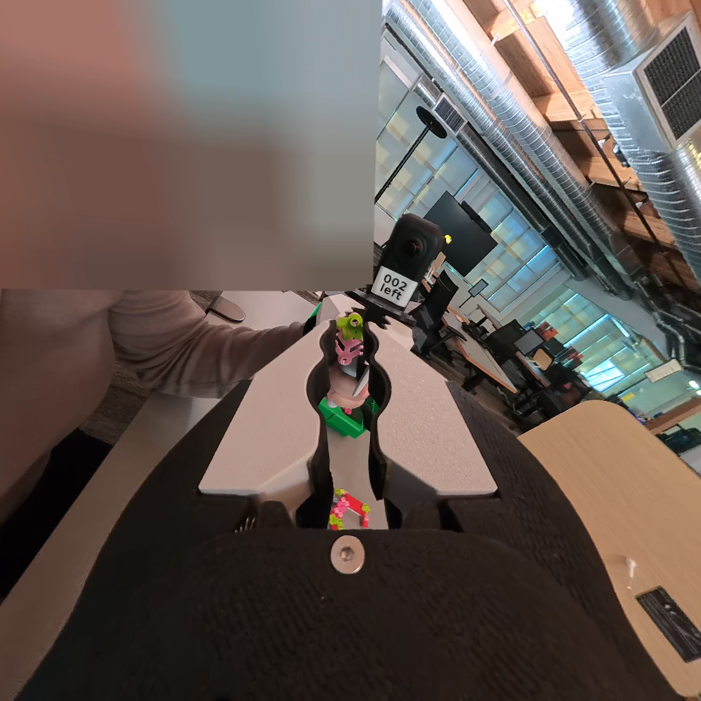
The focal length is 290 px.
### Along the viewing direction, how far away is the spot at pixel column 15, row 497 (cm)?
Around 30.3 centimetres.

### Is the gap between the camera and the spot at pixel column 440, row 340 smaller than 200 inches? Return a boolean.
True

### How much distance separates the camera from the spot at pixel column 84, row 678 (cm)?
Around 3.8 centimetres.

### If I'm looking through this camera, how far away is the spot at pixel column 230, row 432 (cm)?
Around 7.8 centimetres.

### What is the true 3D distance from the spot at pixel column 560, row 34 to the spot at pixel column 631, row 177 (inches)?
Around 109.0 inches.

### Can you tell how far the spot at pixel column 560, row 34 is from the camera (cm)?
Around 202.0 centimetres.

